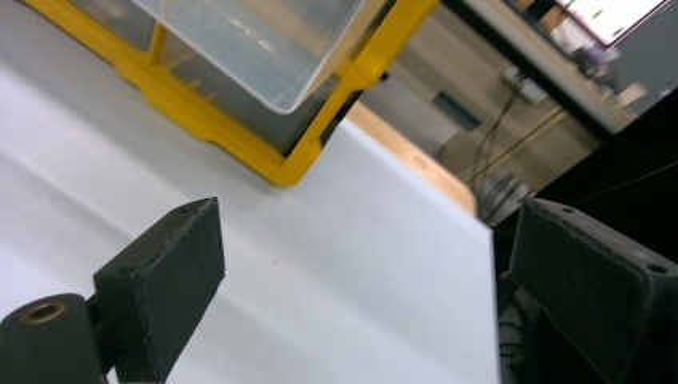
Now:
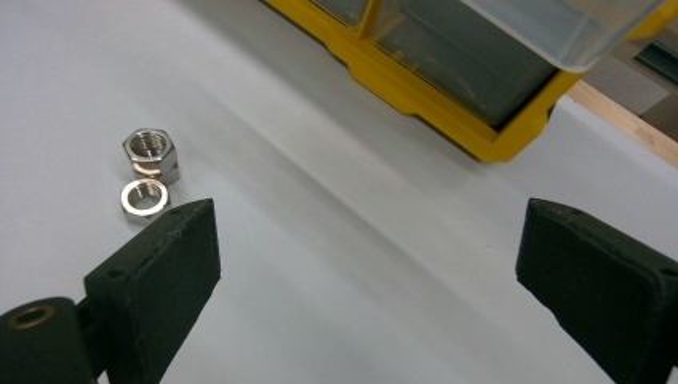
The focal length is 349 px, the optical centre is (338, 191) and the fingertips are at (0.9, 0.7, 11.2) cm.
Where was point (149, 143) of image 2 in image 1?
out of view
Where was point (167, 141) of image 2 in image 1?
out of view
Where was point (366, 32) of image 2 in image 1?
[157, 60]
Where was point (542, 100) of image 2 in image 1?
[311, 130]
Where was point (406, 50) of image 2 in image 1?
[205, 79]
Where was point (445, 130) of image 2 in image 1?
[240, 156]
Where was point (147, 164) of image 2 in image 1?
out of view
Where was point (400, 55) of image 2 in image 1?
[197, 84]
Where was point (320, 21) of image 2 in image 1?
[106, 42]
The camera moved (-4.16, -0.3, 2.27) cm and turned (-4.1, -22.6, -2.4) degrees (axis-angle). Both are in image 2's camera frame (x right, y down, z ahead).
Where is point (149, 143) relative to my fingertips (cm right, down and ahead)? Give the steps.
Match in image 1: out of view, so can't triangulate
Estimated depth ≈ 17.7 cm
Right of the camera = (x − centre x) × depth / focal length = (149 − 338) × 17.7 / 349 = -9.6 cm
Down from the camera = (y − centre y) × depth / focal length = (143 − 191) × 17.7 / 349 = -2.4 cm
Offset = (right, down, depth) − fingertips = (-9.6, -2.4, 17.7) − (0.9, 0.7, 11.2) = (-10.5, -3.1, 6.5) cm
Between the fingers? no
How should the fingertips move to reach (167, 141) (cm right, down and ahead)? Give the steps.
Match in image 1: out of view, so can't triangulate
Estimated depth ≈ 17.1 cm
Right of the camera = (x − centre x) × depth / focal length = (167 − 338) × 17.1 / 349 = -8.4 cm
Down from the camera = (y − centre y) × depth / focal length = (141 − 191) × 17.1 / 349 = -2.4 cm
Offset = (right, down, depth) − fingertips = (-8.4, -2.4, 17.1) − (0.9, 0.7, 11.2) = (-9.3, -3.1, 5.9) cm
Between the fingers? no
